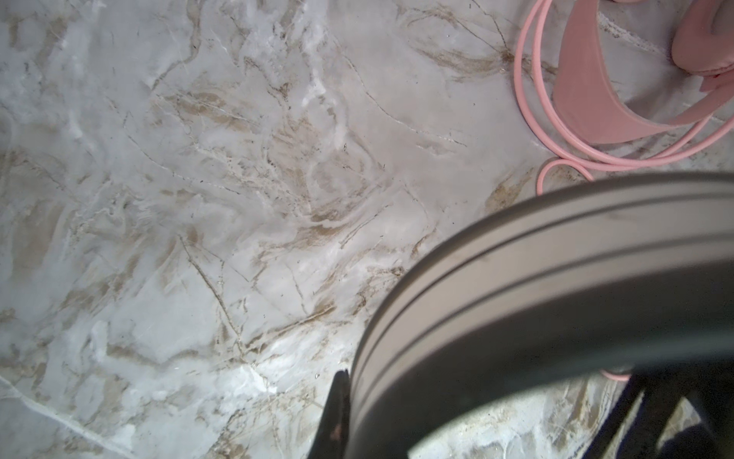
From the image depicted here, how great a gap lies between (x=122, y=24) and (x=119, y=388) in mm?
282

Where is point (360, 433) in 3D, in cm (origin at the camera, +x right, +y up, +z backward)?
(-0.1, -4.5, -5.9)

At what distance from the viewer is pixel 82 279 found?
20.1cm

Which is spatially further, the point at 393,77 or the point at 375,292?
the point at 393,77

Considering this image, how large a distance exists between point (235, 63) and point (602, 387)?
0.419 meters

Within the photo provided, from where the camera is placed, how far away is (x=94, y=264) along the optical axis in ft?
0.666

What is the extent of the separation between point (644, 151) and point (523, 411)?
253 millimetres

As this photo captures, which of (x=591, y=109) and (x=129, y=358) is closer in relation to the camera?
(x=129, y=358)

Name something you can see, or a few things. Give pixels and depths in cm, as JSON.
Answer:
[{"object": "pink headset", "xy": [588, 99], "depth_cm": 21.9}]

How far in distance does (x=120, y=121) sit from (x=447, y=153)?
279 mm

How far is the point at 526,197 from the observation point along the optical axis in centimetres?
23.9

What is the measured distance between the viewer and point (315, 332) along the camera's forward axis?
21.2 centimetres

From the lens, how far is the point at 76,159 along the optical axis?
210 millimetres

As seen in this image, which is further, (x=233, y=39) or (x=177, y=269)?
(x=233, y=39)

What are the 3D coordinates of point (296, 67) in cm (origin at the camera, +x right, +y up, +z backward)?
(-6.2, 13.3, -23.3)

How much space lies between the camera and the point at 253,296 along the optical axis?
21.1 cm

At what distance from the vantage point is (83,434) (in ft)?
0.623

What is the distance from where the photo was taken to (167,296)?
0.205 meters
